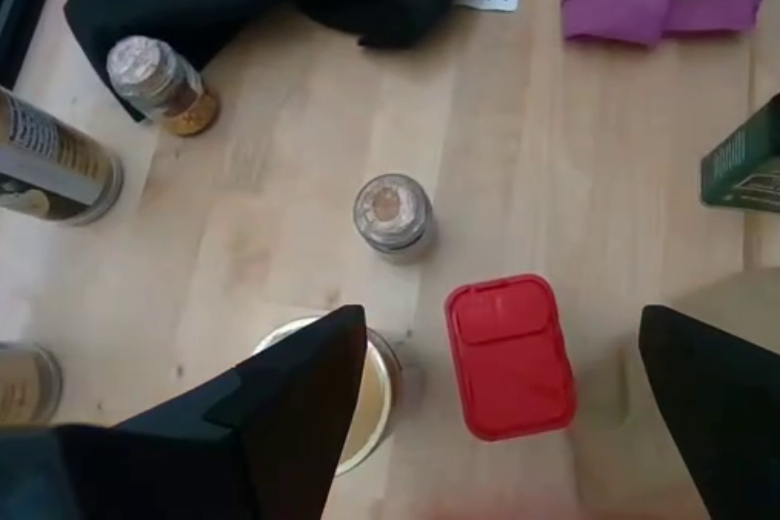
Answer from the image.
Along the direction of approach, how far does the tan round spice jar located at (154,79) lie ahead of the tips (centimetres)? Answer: roughly 19.3 cm
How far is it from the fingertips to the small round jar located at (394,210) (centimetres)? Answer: roughly 15.2 cm
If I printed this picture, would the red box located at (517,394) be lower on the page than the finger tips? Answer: yes
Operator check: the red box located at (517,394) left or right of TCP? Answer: right
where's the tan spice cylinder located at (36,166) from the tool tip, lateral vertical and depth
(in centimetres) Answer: 23.2 cm to the left, 0.7 cm up, 16.2 cm forward
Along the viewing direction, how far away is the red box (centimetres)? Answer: roughly 20.6 cm
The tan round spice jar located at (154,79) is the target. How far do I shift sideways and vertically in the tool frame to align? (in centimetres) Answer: 17.8 cm to the left, 5.0 cm up
